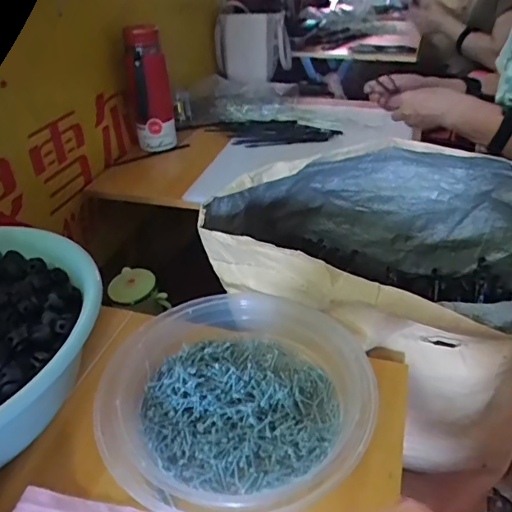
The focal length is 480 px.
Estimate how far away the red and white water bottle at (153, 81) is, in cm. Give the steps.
Endpoints: (138, 25), (160, 152)
Physical size ≈ 26.0 cm
Apparent size = sqrt((160 - 138)^2 + (152 - 25)^2) = 129 px
Depth = focal length * physical size / apparent size = 480 * 26.0 / 129 = 96.7 cm
